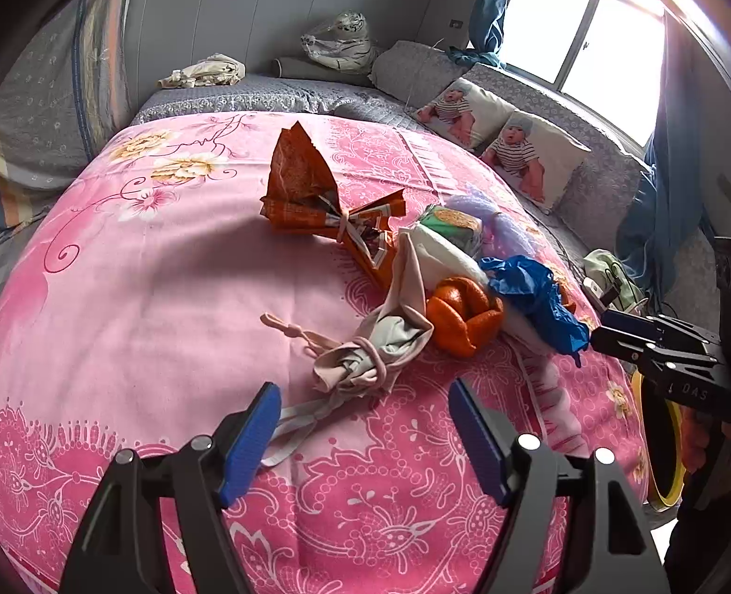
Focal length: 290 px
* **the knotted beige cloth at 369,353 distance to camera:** 14.4 cm.
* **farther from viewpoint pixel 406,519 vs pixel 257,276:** Pixel 257,276.
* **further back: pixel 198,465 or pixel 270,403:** Pixel 270,403.
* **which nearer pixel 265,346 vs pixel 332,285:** Pixel 265,346.
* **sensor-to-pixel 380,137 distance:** 42.4 cm.
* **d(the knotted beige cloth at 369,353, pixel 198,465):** 9.9 cm.
